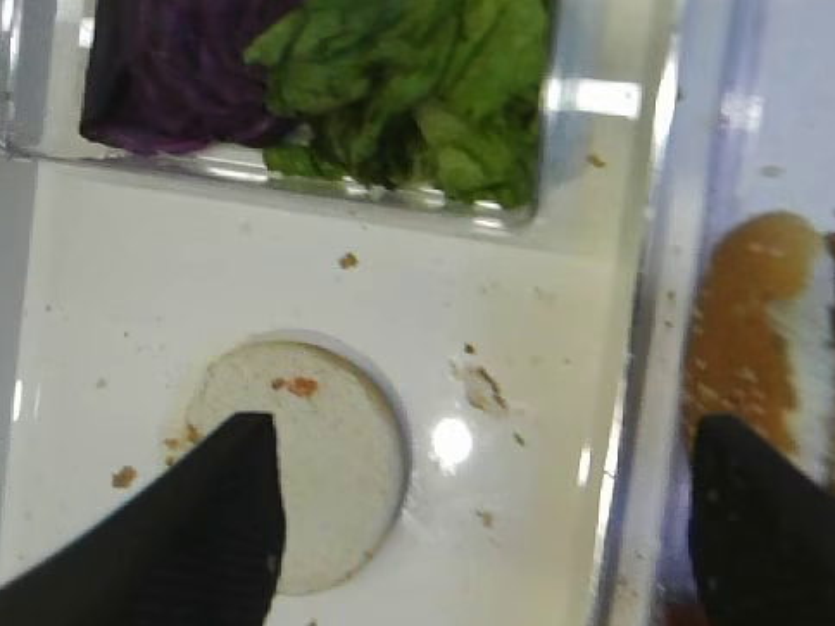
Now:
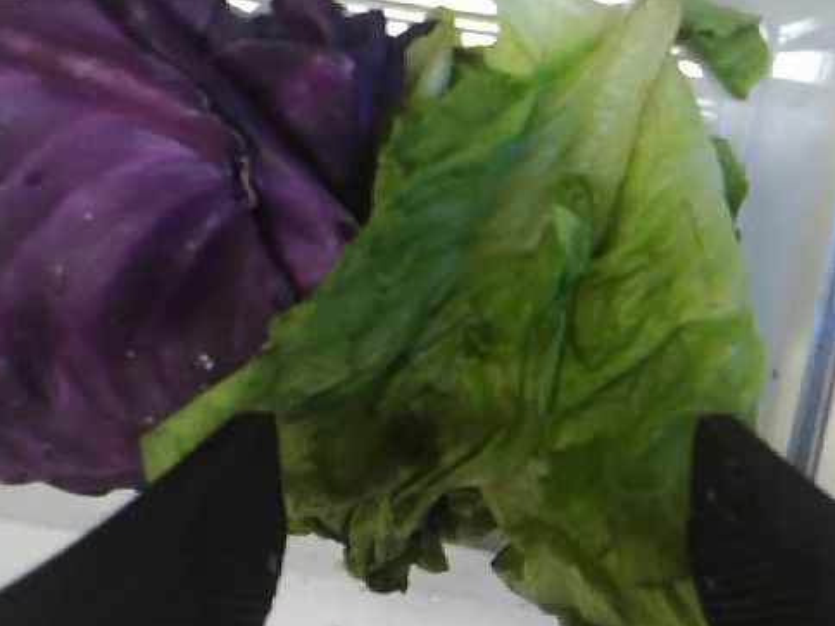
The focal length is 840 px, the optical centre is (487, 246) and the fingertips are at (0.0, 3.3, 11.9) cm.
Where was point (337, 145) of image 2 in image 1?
out of view
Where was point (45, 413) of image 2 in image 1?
[195, 68]
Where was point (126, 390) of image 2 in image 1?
[236, 53]
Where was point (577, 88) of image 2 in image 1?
out of view
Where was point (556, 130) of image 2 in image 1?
out of view
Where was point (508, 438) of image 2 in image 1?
[424, 75]
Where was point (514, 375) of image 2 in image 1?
[429, 50]
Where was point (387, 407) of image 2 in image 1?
[363, 62]
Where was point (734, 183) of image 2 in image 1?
out of view
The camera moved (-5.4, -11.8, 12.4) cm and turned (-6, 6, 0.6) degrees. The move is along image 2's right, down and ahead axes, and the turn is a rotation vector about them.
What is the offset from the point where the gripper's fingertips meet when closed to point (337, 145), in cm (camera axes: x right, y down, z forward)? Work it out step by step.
Same point in image 1: out of view, so can't triangulate
Depth ≈ 14.1 cm
Right of the camera = (x - centre x) · depth / focal length = (337 - 487) · 14.1 / 840 = -2.5 cm
Down from the camera = (y - centre y) · depth / focal length = (145 - 246) · 14.1 / 840 = -1.7 cm
Offset = (right, down, depth) - fingertips = (-2.5, -1.7, 14.1) - (0.0, 3.3, 11.9) = (-2.5, -5.0, 2.2) cm
Between the fingers? no
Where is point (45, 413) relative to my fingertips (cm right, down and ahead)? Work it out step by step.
Same point in image 1: (195, 68)
Lens distortion: small
Corrected for the turn = (195, 68) rotated by (6, -6, -0.6) degrees = (79, -33)
Shift in y = -33 - 413 = -446 px
Pixels from centre = -33 - 246 = -279 px
Depth = (focal length · move down - pixels from centre · move ahead) / shift = (840 · (-11.8) - (-279) · 12.4) / (-446) = (-9912 - (-3459.6)) / (-446) = -6452.4 / (-446) = 14.5 cm
Right of the camera ≈ -7.5 cm
Down from the camera ≈ 2.8 cm
Offset = (right, down, depth) - fingertips = (-7.5, 2.8, 14.5) - (0.0, 3.3, 11.9) = (-7.5, -0.5, 2.6) cm
Between the fingers? no
